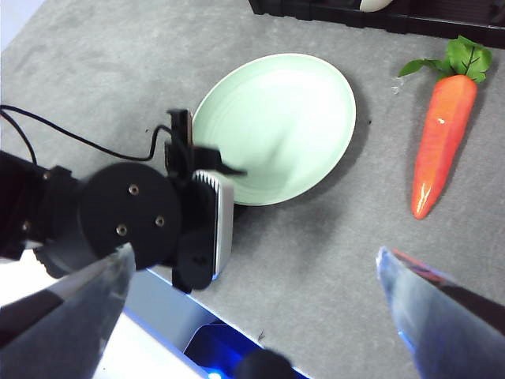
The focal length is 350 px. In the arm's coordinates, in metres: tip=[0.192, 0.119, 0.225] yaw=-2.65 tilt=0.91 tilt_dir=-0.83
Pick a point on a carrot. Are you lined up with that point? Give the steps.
Carrot: pixel (467, 61)
Spot straight below the gripper: (329, 331)
Offset right in the picture ≈ 0.159 m
Offset up in the picture ≈ 0.235 m
Picture right, in the arm's axes = (cos(yaw), sin(yaw)) = (cos(-2.65), sin(-2.65)) = (-0.882, -0.472)
Picture up, in the arm's axes = (-sin(yaw), cos(yaw)) = (0.472, -0.882)
Move = offset right × picture right + offset up × picture up = 0.159 × (-0.882, -0.472) + 0.235 × (0.472, -0.882) = (-0.029, -0.282) m
Goal = tip + move = (0.192, 0.119) + (-0.029, -0.282) = (0.163, -0.163) m
Length of the move = √((-0.029)² + (-0.282)²) = 0.283 m
Lined up (within 0.02 m)? 0.283 ≥ 0.02, so no
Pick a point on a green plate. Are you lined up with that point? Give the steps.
Green plate: pixel (279, 114)
Spot straight below the gripper: (329, 331)
Offset right in the picture ≈ -0.037 m
Offset up in the picture ≈ 0.244 m
Picture right, in the arm's axes = (cos(yaw), sin(yaw)) = (cos(-2.65), sin(-2.65)) = (-0.882, -0.472)
Picture up, in the arm's axes = (-sin(yaw), cos(yaw)) = (0.472, -0.882)
Move = offset right × picture right + offset up × picture up = -0.037 × (-0.882, -0.472) + 0.244 × (0.472, -0.882) = (0.148, -0.198) m
Goal = tip + move = (0.192, 0.119) + (0.148, -0.198) = (0.340, -0.079) m
Length of the move = √(0.148² + (-0.198)²) = 0.247 m
Lined up (within 0.02 m)? 0.247 ≥ 0.02, so no
